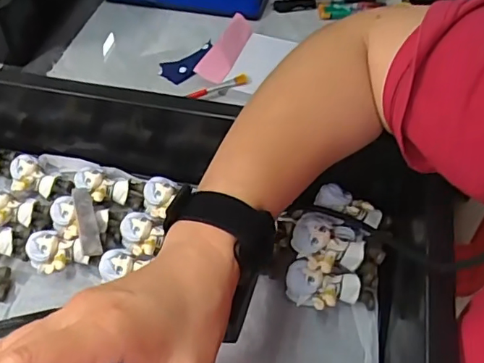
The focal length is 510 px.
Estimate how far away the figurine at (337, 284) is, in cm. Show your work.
Endpoints: (285, 279), (375, 298)
Actual size ≈ 6.5 cm
Apparent size = sqrt((375 - 285)^2 + (298 - 279)^2) = 92 px
Distance = focal length * actual size / apparent size = 510 * 6.5 / 92 = 36.0 cm
